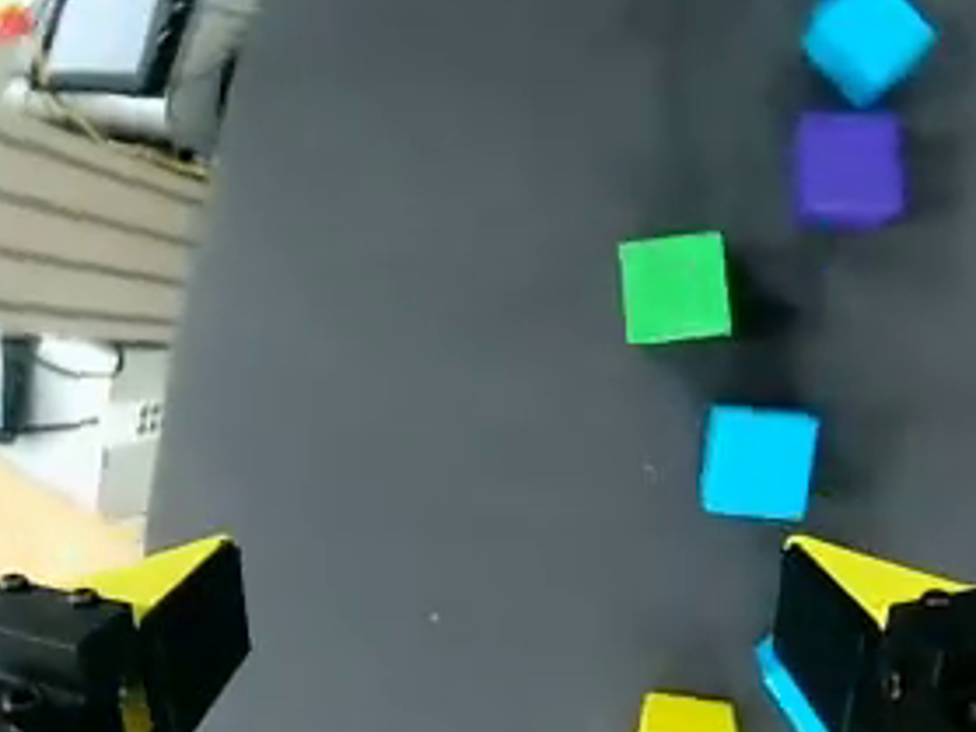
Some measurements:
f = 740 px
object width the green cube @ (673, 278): 1 inch
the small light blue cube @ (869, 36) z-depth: 8 inches
